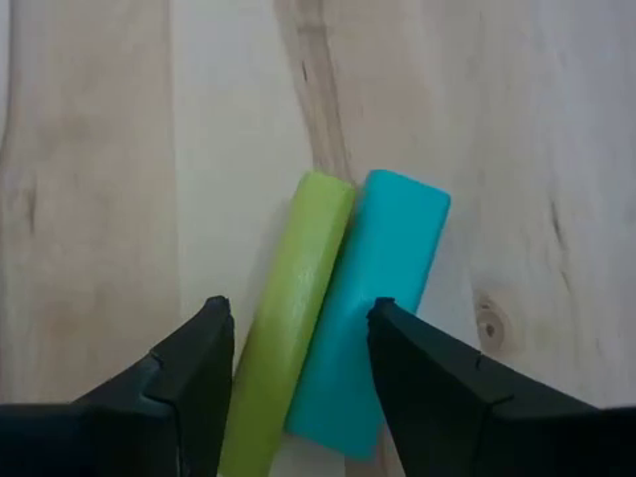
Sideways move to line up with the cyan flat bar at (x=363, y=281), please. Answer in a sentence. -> The sideways correction needed to align the end effector with the cyan flat bar at (x=363, y=281) is 1.7 cm to the right.
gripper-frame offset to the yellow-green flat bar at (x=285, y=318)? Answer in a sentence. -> The displacement from the fingertips to the yellow-green flat bar at (x=285, y=318) in the end-effector frame is 0.4 cm to the left, 0.0 cm down and 0.0 cm back.
